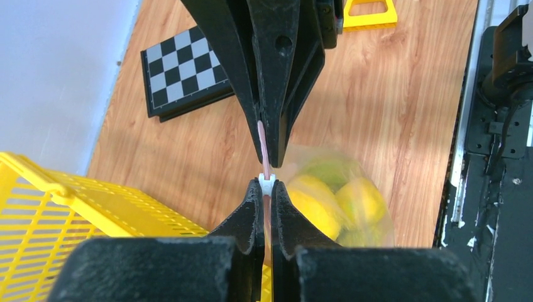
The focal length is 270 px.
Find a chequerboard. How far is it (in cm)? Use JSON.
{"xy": [185, 78], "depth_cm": 53.5}
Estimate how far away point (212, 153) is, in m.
0.531
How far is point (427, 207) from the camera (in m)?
0.405
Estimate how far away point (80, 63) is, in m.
0.587
